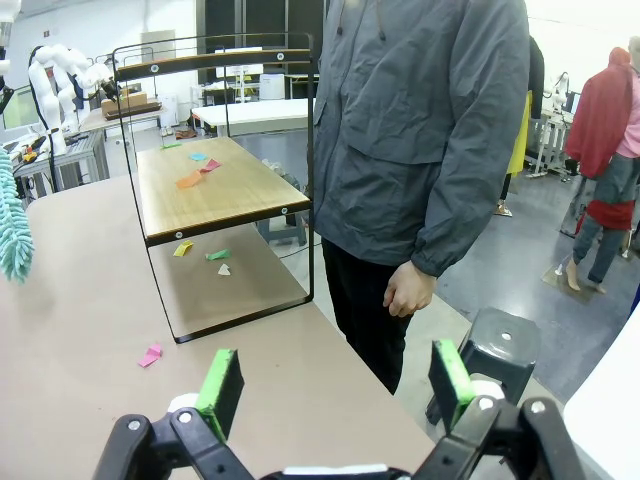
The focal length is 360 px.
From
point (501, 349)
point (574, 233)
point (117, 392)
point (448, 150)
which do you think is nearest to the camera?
point (117, 392)

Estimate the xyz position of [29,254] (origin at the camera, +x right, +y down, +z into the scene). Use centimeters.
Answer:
(-44.4, 0.9, 42.3)

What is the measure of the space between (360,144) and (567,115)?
4636 millimetres

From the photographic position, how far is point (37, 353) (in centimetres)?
39.6

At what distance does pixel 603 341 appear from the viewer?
4.693 feet

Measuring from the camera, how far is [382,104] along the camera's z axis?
0.541m

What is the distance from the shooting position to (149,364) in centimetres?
40.9

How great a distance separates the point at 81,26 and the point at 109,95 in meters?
4.781

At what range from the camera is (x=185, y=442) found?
0.285 ft

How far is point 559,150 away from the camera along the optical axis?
3.991 metres

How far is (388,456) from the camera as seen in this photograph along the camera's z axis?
1.046ft

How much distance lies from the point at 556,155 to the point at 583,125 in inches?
121.95

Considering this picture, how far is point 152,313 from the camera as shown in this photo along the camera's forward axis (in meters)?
0.493

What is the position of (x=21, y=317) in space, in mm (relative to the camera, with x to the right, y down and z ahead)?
(-510, 118, 455)

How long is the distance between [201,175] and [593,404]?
64.3cm

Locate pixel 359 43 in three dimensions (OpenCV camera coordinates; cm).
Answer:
(6.7, -35.2, 55.0)

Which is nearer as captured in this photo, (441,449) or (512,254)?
(441,449)

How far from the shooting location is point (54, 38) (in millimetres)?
4396

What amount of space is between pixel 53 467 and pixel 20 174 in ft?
7.384

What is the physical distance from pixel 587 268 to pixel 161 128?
19.328 feet

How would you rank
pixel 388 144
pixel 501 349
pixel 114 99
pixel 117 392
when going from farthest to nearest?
pixel 114 99 > pixel 501 349 > pixel 388 144 > pixel 117 392

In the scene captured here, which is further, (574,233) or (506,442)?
(574,233)

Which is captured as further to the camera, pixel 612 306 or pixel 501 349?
pixel 612 306
